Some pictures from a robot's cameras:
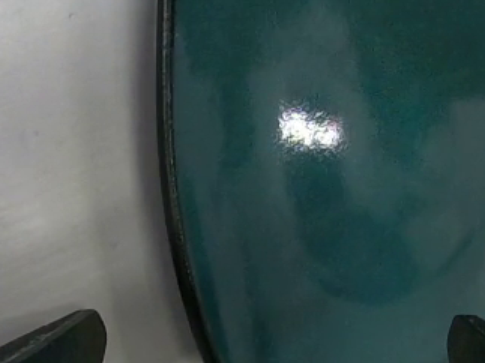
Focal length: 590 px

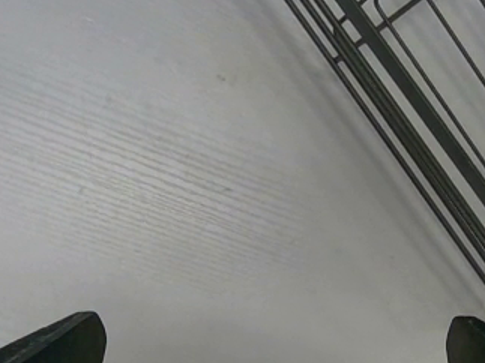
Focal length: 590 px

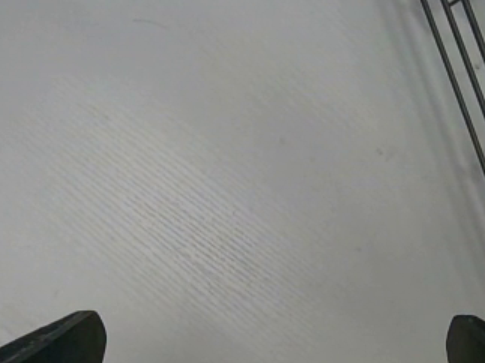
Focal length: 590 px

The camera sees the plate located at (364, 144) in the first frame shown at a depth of 7.2 inches.
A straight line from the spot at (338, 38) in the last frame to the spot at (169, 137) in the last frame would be 4.7 inches long.
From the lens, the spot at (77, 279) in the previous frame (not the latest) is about 11.9 inches away.
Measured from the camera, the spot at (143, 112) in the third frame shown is 13.1 inches away.
